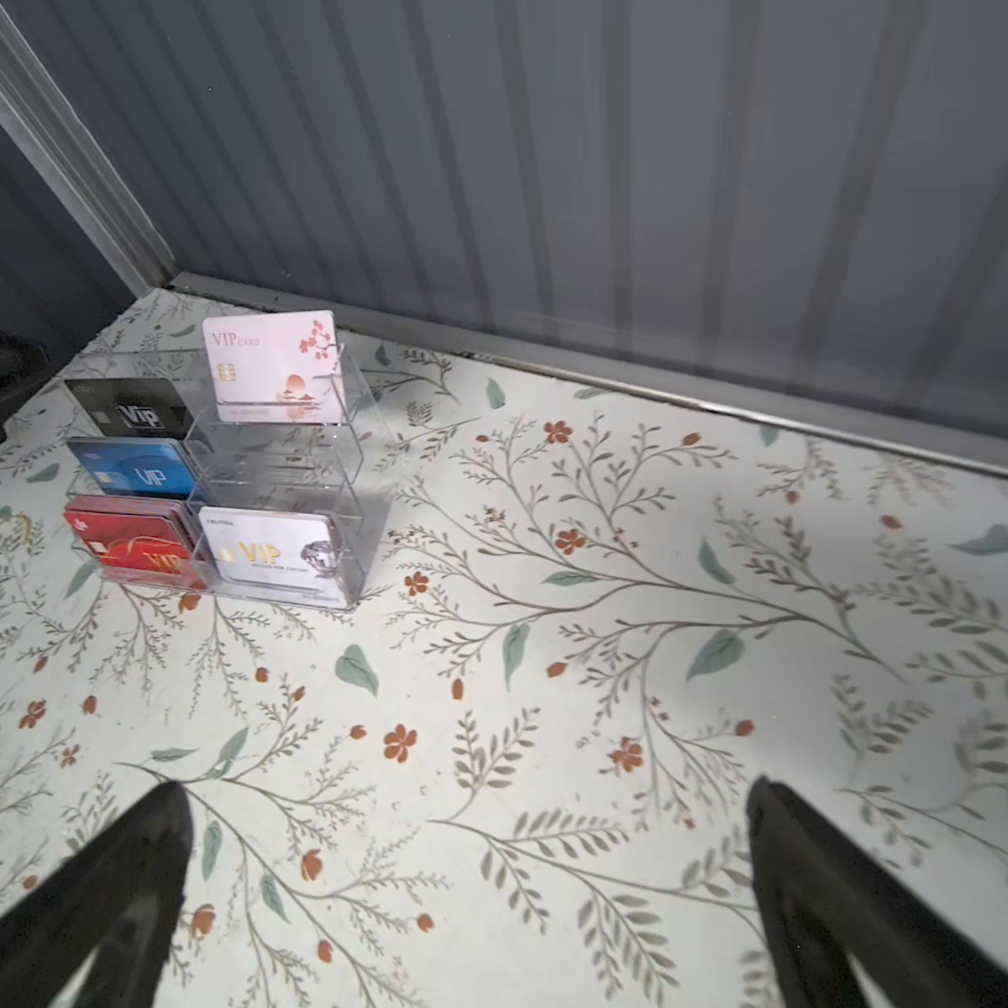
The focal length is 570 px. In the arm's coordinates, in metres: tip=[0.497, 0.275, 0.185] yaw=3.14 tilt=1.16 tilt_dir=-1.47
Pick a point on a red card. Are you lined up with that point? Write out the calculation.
Red card: pixel (133, 540)
Spot straight below the gripper: (567, 911)
Gap right in the picture: about -0.238 m
Gap up in the picture: about 0.178 m
Picture right, in the arm's axes = (cos(yaw), sin(yaw)) = (cos(3.14), sin(3.14)) = (-1.000, 0.002)
Picture up, in the arm's axes = (-sin(yaw), cos(yaw)) = (-0.002, -1.000)
Move = gap right * picture right + gap up * picture up = -0.238 * (-1.000, 0.002) + 0.178 * (-0.002, -1.000) = (0.238, -0.178) m
New position = tip + move = (0.497, 0.275) + (0.238, -0.178) = (0.735, 0.097) m
Length of the move = sqrt(0.238^2 + (-0.178)^2) = 0.297 m
Lined up (within 0.02 m)? 0.297 >= 0.02, so no
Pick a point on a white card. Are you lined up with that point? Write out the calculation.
White card: pixel (276, 551)
Spot straight below the gripper: (567, 911)
Gap right in the picture: about -0.141 m
Gap up in the picture: about 0.158 m
Picture right, in the arm's axes = (cos(yaw), sin(yaw)) = (cos(3.14), sin(3.14)) = (-1.000, 0.002)
Picture up, in the arm's axes = (-sin(yaw), cos(yaw)) = (-0.002, -1.000)
Move = gap right * picture right + gap up * picture up = -0.141 * (-1.000, 0.002) + 0.158 * (-0.002, -1.000) = (0.141, -0.158) m
New position = tip + move = (0.497, 0.275) + (0.141, -0.158) = (0.638, 0.117) m
Length of the move = sqrt(0.141^2 + (-0.158)^2) = 0.212 m
Lined up (within 0.02 m)? 0.212 >= 0.02, so no
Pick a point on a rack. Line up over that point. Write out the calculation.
Rack: pixel (341, 454)
Spot straight below the gripper: (567, 911)
Gap right in the picture: about -0.128 m
Gap up in the picture: about 0.251 m
Picture right, in the arm's axes = (cos(yaw), sin(yaw)) = (cos(3.14), sin(3.14)) = (-1.000, 0.002)
Picture up, in the arm's axes = (-sin(yaw), cos(yaw)) = (-0.002, -1.000)
Move = gap right * picture right + gap up * picture up = -0.128 * (-1.000, 0.002) + 0.251 * (-0.002, -1.000) = (0.127, -0.251) m
New position = tip + move = (0.497, 0.275) + (0.127, -0.251) = (0.624, 0.024) m
Length of the move = sqrt(0.127^2 + (-0.251)^2) = 0.281 m
Lined up before the move (within 0.02 m)? 0.281 >= 0.02, so no
